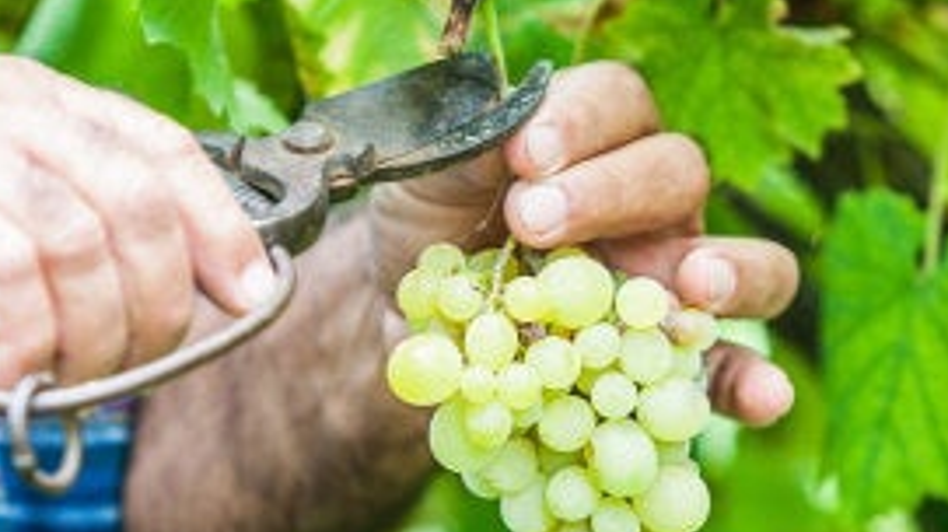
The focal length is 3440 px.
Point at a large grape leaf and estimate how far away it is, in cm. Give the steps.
Position in the image: (918, 358)
Opposite edges: (900, 197), (928, 495)
Span in pixels = sqrt((928 - 900)**2 + (495 - 197)**2) = 299 px
Physical span ~ 10.2 cm
Depth = focal length * physical span / span in pixels = 3440 * 10.2 / 299 = 117.4 cm
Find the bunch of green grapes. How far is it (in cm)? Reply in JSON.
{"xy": [582, 446], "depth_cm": 94.0}
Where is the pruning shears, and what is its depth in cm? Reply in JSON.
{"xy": [278, 215], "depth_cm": 89.7}
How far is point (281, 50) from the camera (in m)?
1.19
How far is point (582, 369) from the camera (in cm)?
93.3
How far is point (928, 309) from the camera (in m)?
1.19
